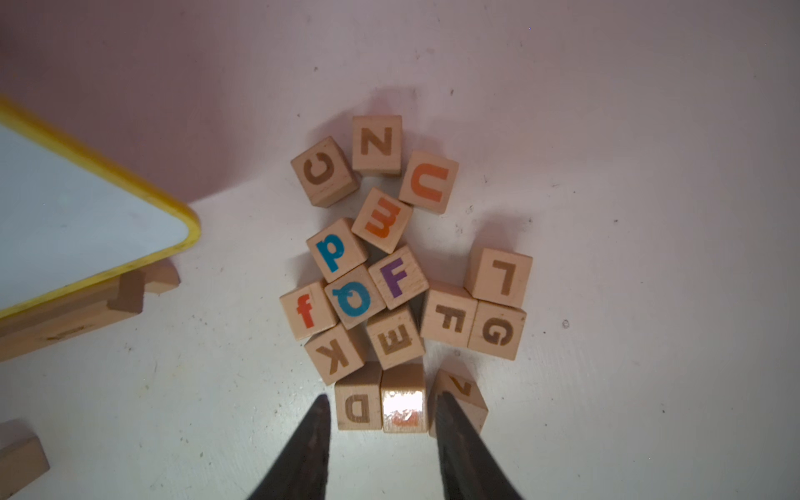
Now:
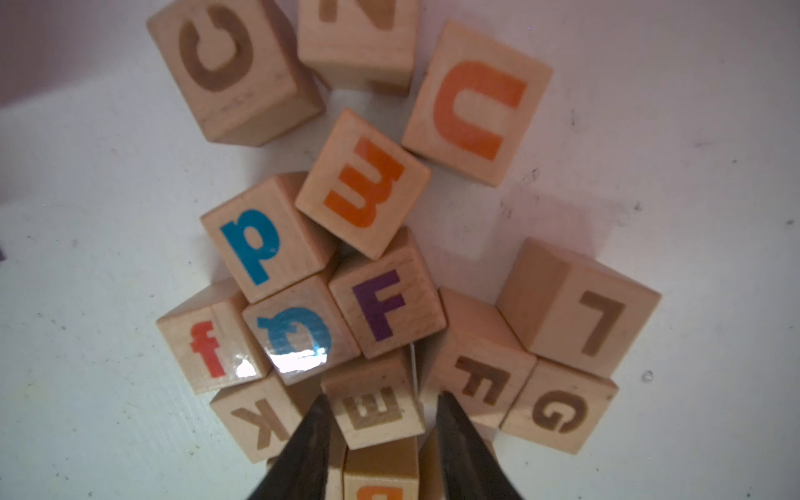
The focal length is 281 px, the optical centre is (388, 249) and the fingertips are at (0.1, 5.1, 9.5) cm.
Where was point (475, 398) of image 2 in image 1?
[450, 329]
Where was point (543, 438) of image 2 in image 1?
[492, 350]
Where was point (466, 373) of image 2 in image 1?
[442, 314]
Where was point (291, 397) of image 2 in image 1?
[349, 337]
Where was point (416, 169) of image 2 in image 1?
[406, 209]
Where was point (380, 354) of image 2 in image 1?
[396, 306]
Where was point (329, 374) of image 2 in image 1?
[370, 321]
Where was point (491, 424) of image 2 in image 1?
[461, 345]
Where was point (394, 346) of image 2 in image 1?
[403, 300]
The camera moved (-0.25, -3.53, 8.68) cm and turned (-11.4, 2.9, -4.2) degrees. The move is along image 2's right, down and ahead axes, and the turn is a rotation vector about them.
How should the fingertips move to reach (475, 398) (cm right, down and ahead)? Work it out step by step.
Match in image 1: (450, 329)
Lens distortion: small
Corrected for the turn = (450, 329) rotated by (11.4, -2.9, 4.2) degrees = (430, 274)
Shift in y = 274 - 398 = -124 px
Pixels from centre = 274 - 249 = 25 px
Depth = (focal length · move down - pixels from centre · move ahead) / shift = (281 · (-3.53) - 25 · 8.68) / (-124) = (-991.93 - 217) / (-124) = -1208.93 / (-124) = 9.7 cm
Right of the camera ≈ 3.0 cm
Down from the camera ≈ 4.8 cm
Offset = (right, down, depth) - fingertips = (3.0, 4.8, 9.7) - (0.1, 5.1, 9.5) = (2.9, -0.3, 0.2) cm
Is that point where the fingertips would close? maybe
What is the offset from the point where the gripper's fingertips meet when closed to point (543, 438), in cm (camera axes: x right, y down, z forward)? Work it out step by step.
Match in image 1: (492, 350)
Lens distortion: small
Corrected for the turn = (492, 350) rotated by (11.4, -2.9, 4.2) degrees = (466, 296)
Shift in y = 296 - 438 = -142 px
Pixels from centre = 296 - 249 = 47 px
Depth = (focal length · move down - pixels from centre · move ahead) / shift = (281 · (-3.53) - 47 · 8.68) / (-142) = (-991.93 - 407.96) / (-142) = -1399.89 / (-142) = 9.9 cm
Right of the camera ≈ 5.5 cm
Down from the camera ≈ 6.2 cm
Offset = (right, down, depth) - fingertips = (5.5, 6.2, 9.9) - (0.1, 5.1, 9.5) = (5.4, 1.1, 0.4) cm
Is that point where the fingertips would close? no
